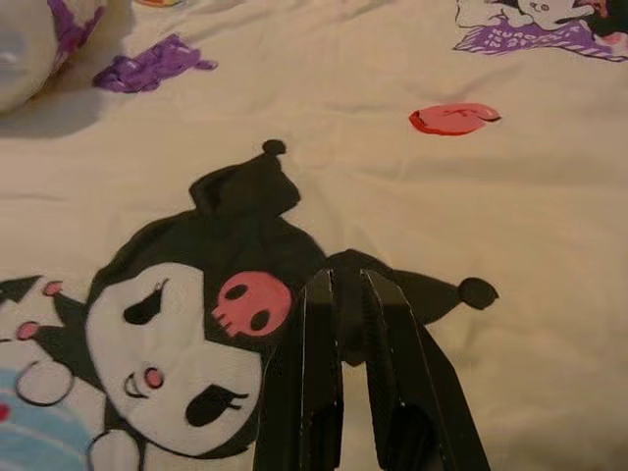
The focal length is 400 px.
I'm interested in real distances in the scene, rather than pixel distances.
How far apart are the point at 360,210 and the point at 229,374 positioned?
12.4 cm

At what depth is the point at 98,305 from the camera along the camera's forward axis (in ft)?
0.69

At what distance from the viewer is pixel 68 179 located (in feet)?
0.94

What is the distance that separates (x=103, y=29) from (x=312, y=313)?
1.581ft

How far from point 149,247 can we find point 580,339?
232 mm

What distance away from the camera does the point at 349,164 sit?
28.6 centimetres

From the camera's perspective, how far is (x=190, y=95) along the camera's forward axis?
36.2cm

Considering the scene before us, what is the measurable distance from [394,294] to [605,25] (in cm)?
44.1

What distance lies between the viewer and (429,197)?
256 millimetres

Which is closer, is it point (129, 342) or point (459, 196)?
point (129, 342)

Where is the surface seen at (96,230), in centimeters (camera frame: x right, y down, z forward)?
(-13.6, -0.1, 25.0)

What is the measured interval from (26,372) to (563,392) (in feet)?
0.81

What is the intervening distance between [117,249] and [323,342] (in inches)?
7.88

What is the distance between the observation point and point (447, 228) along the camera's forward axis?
0.775 feet

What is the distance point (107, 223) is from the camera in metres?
0.25

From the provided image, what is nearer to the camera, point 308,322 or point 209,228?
point 308,322

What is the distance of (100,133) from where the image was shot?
12.76 inches

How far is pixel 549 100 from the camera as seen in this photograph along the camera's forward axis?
31.5 cm

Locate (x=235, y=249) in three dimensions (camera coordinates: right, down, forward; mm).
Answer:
(-46, 11, 232)

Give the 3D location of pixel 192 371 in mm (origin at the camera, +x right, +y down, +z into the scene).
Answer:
(-56, 65, 185)

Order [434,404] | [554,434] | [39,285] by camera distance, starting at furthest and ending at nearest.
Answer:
[39,285], [554,434], [434,404]

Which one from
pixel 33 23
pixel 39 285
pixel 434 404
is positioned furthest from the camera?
pixel 33 23

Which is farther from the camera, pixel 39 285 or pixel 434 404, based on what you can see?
pixel 39 285
